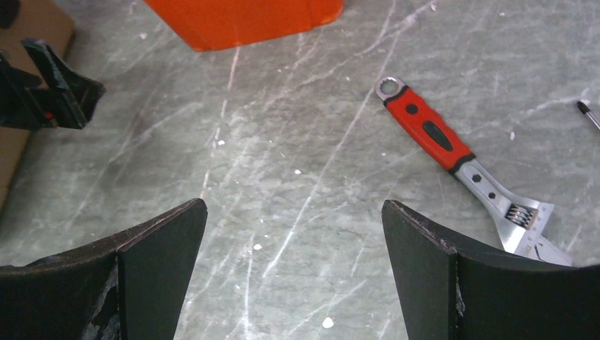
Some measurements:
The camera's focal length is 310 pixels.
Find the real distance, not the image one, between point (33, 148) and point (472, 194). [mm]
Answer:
618mm
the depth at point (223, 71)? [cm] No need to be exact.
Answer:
43cm
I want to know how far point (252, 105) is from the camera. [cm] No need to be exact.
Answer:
40cm
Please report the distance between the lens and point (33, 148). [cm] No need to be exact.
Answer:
48cm
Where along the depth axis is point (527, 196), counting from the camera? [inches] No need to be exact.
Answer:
11in
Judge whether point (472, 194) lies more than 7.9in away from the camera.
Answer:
yes
